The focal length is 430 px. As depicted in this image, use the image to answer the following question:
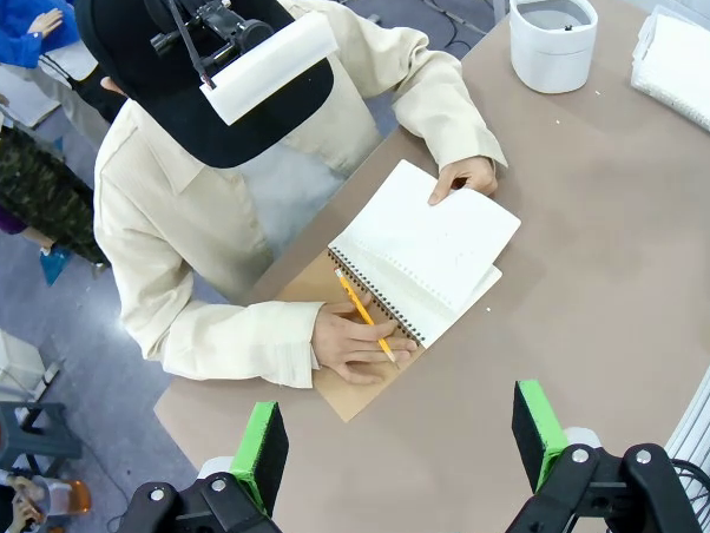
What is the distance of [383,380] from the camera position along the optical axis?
0.528m

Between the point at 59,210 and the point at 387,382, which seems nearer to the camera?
the point at 387,382

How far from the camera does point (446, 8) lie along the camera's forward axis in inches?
80.07

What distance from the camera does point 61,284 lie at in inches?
77.82

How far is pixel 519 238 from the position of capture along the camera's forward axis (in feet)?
1.796

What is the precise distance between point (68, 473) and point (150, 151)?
193.6 cm

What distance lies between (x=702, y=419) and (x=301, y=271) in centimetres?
68.8

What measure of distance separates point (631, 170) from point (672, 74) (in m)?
0.234

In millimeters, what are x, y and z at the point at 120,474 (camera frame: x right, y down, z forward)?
(-1014, 893, 1496)

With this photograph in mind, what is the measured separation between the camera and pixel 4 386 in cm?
153.7

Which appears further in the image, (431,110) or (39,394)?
(39,394)

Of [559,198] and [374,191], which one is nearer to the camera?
[559,198]

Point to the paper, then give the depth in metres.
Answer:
[696, 67], 0.531 metres

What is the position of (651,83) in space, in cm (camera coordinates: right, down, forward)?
(49.6, -31.0, 54.6)

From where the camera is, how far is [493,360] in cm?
50.1

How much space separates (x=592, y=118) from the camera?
1.906 ft

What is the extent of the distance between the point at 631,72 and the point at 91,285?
7.564 ft

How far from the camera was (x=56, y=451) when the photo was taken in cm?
144.4
